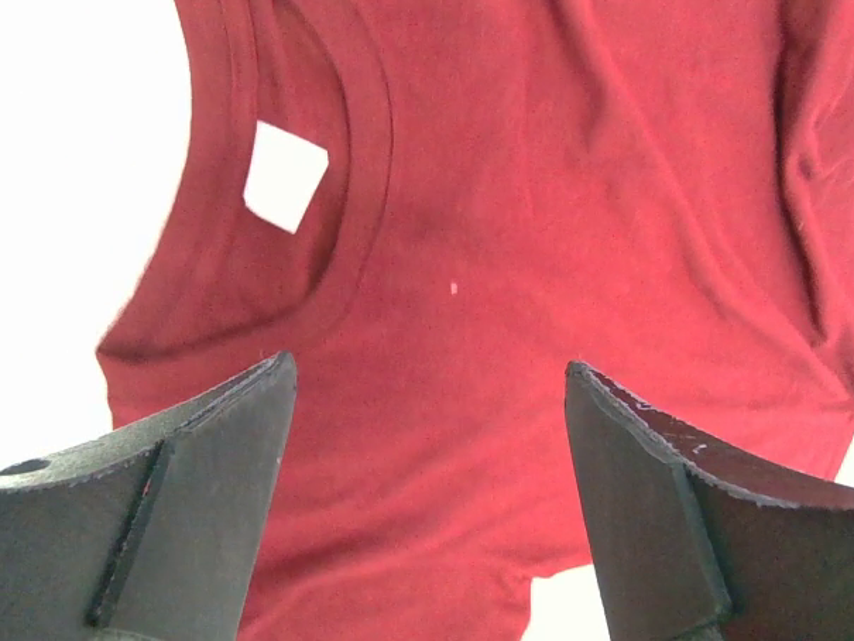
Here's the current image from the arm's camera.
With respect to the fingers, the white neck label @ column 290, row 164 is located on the left.
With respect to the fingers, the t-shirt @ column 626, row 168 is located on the right.
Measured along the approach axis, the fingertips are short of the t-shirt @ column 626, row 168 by 17.5 cm.
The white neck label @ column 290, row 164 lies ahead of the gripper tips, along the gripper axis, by 10.6 cm.
